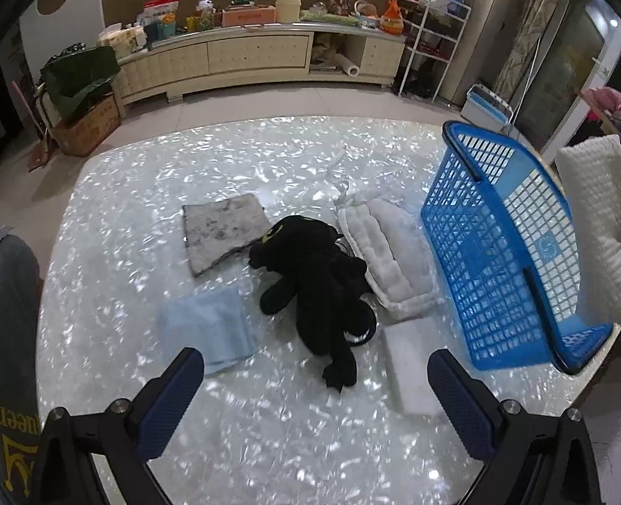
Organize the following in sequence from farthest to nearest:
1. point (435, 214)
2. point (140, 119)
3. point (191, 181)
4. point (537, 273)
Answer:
point (140, 119), point (191, 181), point (435, 214), point (537, 273)

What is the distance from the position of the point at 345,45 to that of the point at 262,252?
5.923 feet

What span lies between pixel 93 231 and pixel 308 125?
36.6cm

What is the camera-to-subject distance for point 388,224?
28.3cm

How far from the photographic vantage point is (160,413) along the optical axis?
64mm

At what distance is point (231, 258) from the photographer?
0.27 metres

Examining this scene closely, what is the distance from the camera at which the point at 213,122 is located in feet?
3.62

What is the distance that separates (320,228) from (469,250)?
0.15 meters

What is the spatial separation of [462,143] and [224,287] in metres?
0.27

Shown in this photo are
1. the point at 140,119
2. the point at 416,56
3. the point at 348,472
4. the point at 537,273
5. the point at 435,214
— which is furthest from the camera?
the point at 416,56

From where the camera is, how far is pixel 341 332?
0.21m

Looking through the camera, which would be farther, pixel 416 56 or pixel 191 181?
pixel 416 56

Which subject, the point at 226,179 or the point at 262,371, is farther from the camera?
the point at 226,179

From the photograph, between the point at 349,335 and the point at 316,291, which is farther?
the point at 349,335

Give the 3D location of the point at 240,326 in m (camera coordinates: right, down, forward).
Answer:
(-0.063, 0.066, 0.227)

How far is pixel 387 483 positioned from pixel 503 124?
2.04 metres

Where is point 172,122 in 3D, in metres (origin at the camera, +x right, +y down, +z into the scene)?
(-0.694, -0.667, 1.091)

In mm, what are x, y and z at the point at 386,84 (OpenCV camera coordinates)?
(498, -1133, 1460)

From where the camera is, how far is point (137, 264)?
25.2 centimetres

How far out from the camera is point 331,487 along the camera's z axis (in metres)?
0.16

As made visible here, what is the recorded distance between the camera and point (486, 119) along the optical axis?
137.2 cm

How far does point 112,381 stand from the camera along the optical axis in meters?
0.18

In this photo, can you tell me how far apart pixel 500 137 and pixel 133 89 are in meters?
1.63
